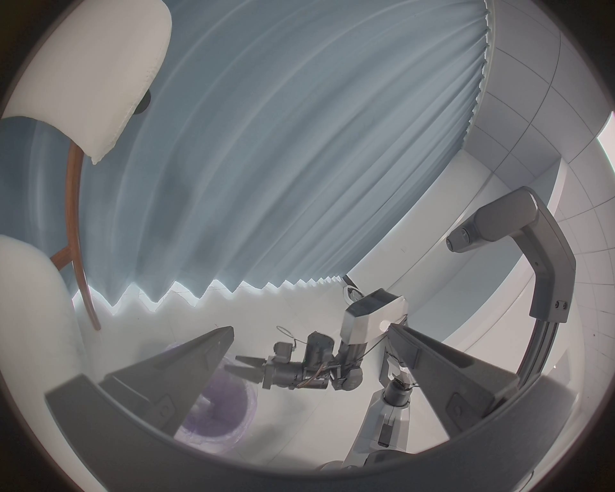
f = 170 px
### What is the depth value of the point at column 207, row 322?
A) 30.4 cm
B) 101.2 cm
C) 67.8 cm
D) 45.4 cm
C) 67.8 cm

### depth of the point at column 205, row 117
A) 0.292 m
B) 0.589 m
A) 0.292 m

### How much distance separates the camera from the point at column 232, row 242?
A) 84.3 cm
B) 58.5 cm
B) 58.5 cm

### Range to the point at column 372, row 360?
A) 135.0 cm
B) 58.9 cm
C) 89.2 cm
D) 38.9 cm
A) 135.0 cm

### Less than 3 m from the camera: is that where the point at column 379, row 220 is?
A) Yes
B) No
A) Yes

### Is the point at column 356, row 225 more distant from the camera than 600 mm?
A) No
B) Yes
B) Yes

